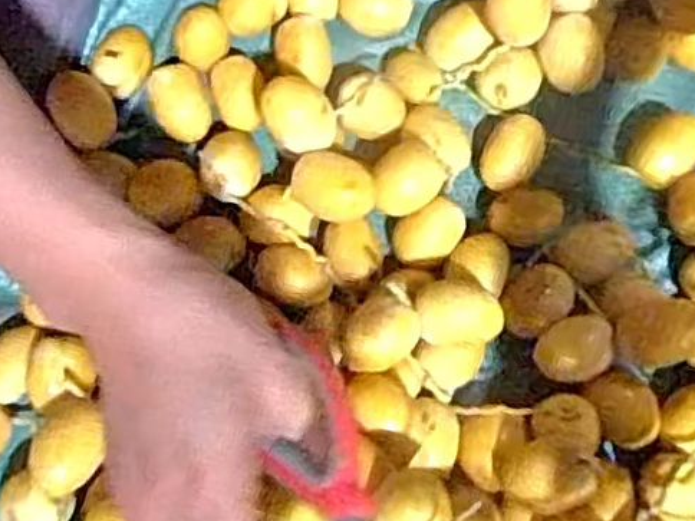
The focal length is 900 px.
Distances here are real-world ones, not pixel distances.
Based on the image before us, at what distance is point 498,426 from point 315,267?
0.377 ft

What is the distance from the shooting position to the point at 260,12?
19.30 inches

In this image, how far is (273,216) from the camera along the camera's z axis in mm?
451

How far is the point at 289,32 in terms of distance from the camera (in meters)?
0.49

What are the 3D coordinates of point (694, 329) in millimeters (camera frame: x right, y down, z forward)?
(165, 33, 455)

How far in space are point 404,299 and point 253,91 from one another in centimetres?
13.9

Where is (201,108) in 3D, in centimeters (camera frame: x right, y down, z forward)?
(-7.9, -8.2, 47.5)

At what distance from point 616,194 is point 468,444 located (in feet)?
0.53

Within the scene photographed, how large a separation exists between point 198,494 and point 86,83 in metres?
0.26

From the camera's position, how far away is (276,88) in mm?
432

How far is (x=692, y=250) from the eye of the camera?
1.555 ft

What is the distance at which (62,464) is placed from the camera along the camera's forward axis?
373 mm

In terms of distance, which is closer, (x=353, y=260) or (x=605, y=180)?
(x=353, y=260)

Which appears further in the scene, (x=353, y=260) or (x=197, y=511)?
(x=353, y=260)

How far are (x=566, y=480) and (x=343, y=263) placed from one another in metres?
0.14

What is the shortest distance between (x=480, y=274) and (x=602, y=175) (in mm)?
102

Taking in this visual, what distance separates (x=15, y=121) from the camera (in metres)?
0.31

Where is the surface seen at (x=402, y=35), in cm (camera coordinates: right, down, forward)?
(2.9, -12.5, 50.2)

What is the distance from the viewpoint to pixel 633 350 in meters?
0.46

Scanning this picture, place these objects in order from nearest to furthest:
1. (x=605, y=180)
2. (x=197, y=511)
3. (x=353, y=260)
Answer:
1. (x=197, y=511)
2. (x=353, y=260)
3. (x=605, y=180)

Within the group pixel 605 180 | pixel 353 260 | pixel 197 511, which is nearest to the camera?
pixel 197 511

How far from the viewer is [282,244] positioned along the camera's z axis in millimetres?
448
